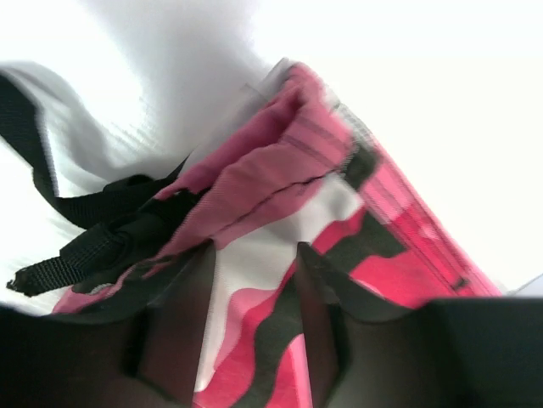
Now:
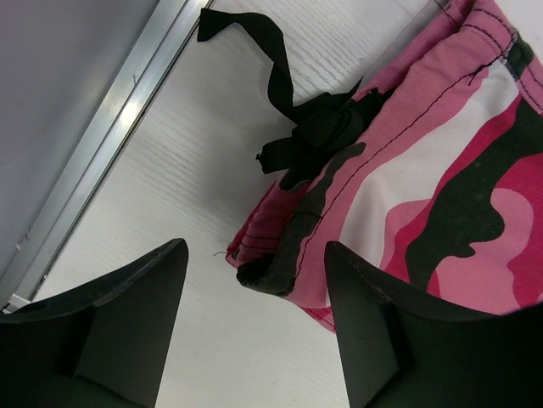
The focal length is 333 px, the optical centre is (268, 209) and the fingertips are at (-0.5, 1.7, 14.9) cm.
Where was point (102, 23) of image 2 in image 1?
out of view
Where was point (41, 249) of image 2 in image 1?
out of view
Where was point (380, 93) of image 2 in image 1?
[192, 193]
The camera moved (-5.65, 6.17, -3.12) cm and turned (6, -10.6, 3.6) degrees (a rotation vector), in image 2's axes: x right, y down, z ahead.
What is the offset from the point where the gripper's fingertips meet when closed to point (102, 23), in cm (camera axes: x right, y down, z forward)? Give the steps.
In image 1: out of view, so can't triangulate
Depth by eye ≈ 15.3 cm
Right of the camera ≈ -7.7 cm
Down from the camera ≈ -8.7 cm
From the fingertips = (right, down, depth) − fingertips = (-7.7, -8.7, 15.3) − (-0.5, 1.7, 14.9) = (-7.2, -10.4, 0.4) cm
Between the fingers? no
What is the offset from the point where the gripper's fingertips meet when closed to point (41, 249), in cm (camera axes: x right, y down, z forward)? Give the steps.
In image 1: out of view, so can't triangulate
Depth by eye ≈ 21.5 cm
Right of the camera ≈ -14.9 cm
Down from the camera ≈ 2.6 cm
From the fingertips = (right, down, depth) − fingertips = (-14.9, 2.6, 21.5) − (-0.5, 1.7, 14.9) = (-14.4, 0.9, 6.6) cm
Between the fingers? no
